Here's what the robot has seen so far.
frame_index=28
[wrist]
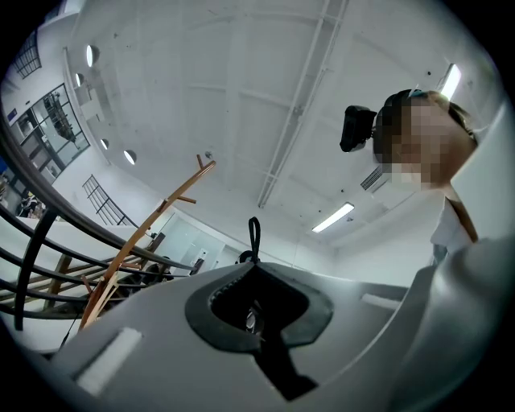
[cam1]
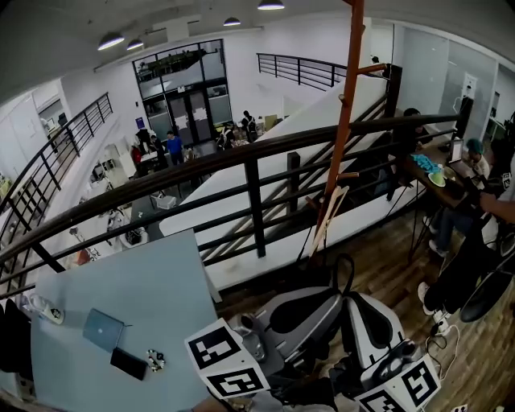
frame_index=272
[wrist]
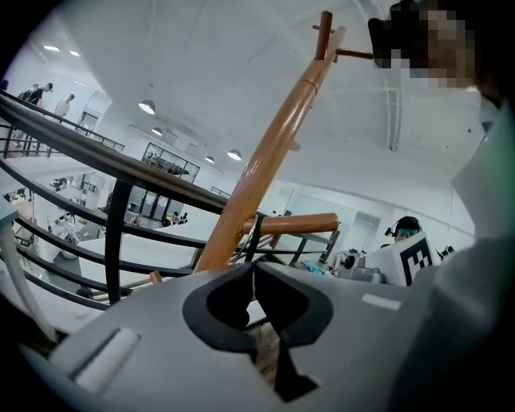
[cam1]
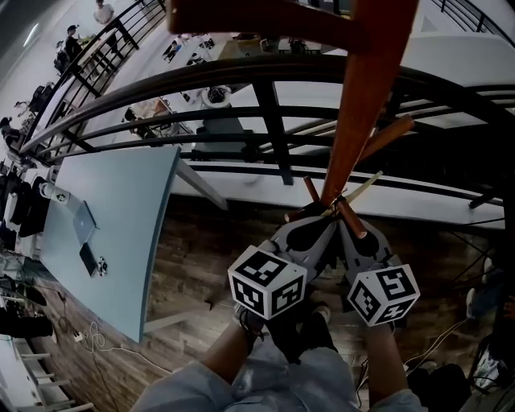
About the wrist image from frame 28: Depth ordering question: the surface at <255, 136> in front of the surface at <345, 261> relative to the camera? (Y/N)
Y.
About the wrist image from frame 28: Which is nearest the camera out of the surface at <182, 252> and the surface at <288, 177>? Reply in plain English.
The surface at <288, 177> is closest.
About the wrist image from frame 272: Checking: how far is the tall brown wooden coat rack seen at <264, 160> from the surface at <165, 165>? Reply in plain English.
Approximately 695 centimeters.
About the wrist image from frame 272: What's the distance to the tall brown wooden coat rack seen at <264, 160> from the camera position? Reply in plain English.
About 12 centimeters.
